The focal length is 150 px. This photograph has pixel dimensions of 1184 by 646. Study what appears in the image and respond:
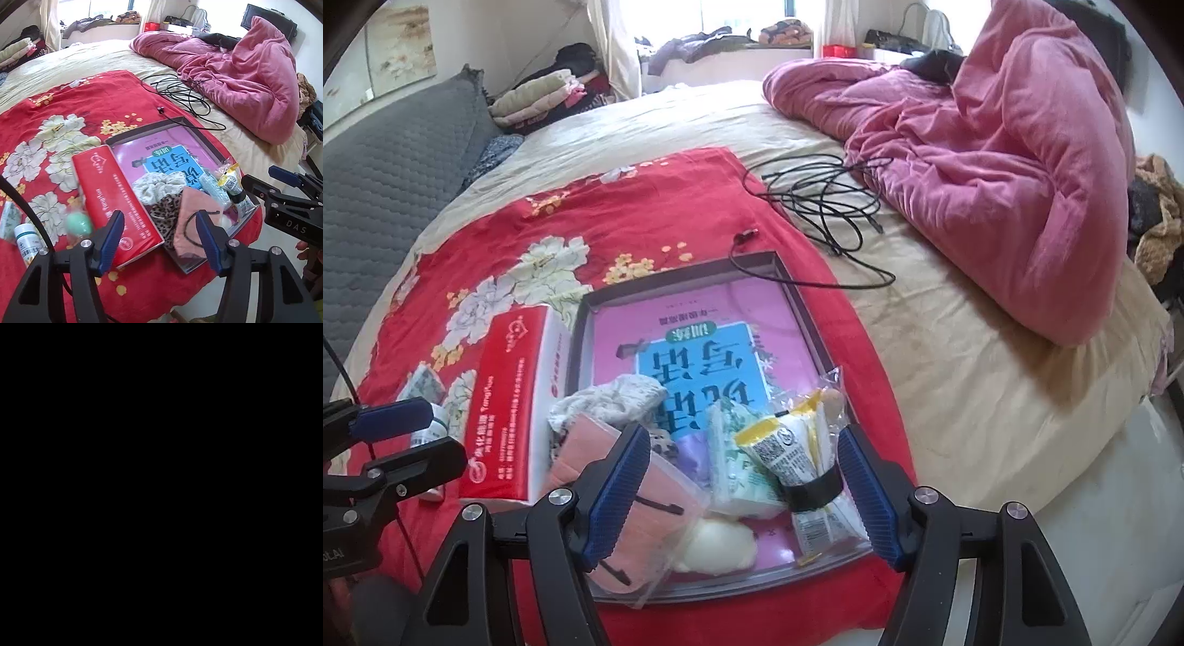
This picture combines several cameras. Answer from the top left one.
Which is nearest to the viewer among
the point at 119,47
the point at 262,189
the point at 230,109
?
the point at 262,189

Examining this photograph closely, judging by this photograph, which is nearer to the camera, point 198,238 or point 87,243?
point 87,243

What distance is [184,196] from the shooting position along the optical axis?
20.3 centimetres

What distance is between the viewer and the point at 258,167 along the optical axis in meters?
0.401

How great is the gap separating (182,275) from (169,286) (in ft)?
0.103

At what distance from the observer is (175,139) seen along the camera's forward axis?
1.268 feet

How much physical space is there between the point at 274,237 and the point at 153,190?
1.048m

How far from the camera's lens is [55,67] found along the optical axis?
0.661 meters

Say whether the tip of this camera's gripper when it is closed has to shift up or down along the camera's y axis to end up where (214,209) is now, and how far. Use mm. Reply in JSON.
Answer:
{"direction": "down", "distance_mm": 28}

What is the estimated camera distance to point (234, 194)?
265 millimetres

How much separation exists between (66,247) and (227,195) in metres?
0.303

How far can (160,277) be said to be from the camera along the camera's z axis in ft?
0.646

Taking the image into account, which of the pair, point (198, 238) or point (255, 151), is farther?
point (255, 151)

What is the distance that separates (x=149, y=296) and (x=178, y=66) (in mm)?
913

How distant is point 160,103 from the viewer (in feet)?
1.619

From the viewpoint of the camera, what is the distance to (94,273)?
0.190 ft

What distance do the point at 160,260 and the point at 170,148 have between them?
0.248 m

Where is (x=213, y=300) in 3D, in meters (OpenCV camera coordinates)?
(0.267, 0.697, 0.499)

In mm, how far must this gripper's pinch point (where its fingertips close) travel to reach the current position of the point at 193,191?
97

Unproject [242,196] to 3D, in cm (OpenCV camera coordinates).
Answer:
(16.1, 6.7, 26.5)

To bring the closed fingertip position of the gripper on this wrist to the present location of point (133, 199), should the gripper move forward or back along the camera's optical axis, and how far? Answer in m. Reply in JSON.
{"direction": "forward", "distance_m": 0.072}

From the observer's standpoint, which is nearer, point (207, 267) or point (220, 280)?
point (207, 267)

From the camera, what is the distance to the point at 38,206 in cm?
22.2

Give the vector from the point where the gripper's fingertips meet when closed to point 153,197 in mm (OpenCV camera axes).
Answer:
(-11, 9, 98)

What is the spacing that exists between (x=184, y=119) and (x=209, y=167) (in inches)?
5.83

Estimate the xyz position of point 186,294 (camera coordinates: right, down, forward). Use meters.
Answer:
(0.044, 0.232, 0.190)

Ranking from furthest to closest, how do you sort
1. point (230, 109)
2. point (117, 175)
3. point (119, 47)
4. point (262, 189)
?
point (119, 47) > point (230, 109) > point (117, 175) > point (262, 189)
